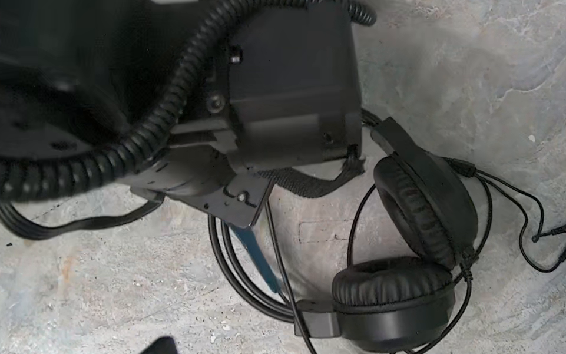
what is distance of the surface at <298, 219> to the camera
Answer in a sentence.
Along the camera's viewing axis, the surface at <298, 219> is 16.0 in out.
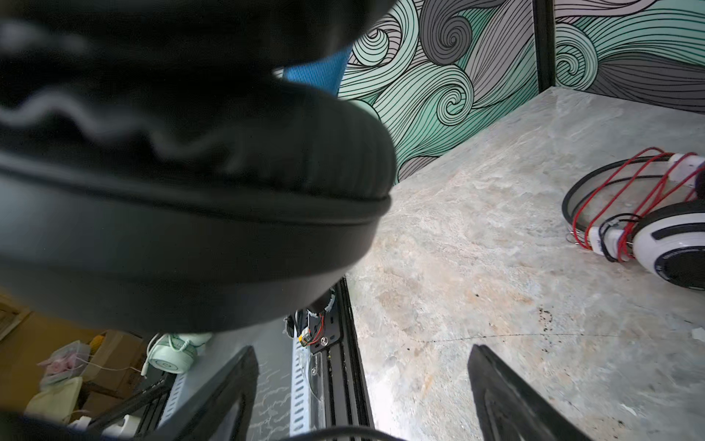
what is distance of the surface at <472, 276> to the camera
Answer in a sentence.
Along the camera's viewing axis, the surface at <472, 276> is 17.3 in out.
